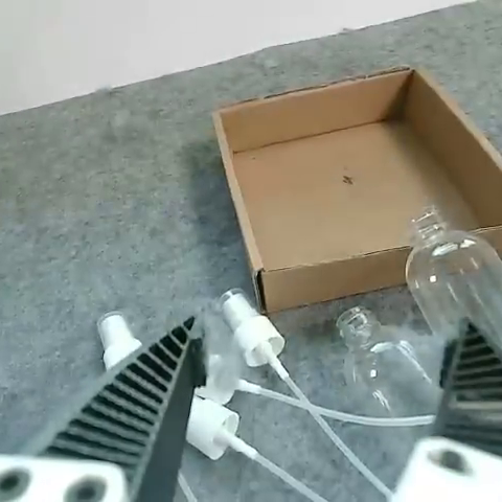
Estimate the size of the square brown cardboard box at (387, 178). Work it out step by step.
True size ≈ 15.1 cm
Edges: (236, 212), (499, 153)
Size in the image = √((499 − 236)² + (212 − 153)²) = 270 px
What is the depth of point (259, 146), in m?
0.357
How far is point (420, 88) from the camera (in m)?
0.327
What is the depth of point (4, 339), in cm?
28.1
